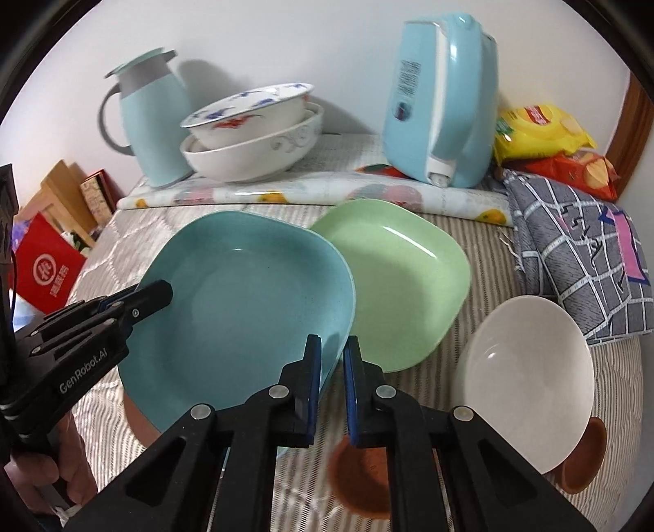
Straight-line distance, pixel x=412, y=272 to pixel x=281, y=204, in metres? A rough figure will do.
0.16 metres

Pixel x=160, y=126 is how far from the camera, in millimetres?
257 millimetres

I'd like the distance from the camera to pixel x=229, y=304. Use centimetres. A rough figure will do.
16 centimetres

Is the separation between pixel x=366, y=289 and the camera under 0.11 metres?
No

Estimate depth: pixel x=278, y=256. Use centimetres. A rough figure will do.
16 centimetres

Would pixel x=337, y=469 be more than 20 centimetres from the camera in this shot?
No

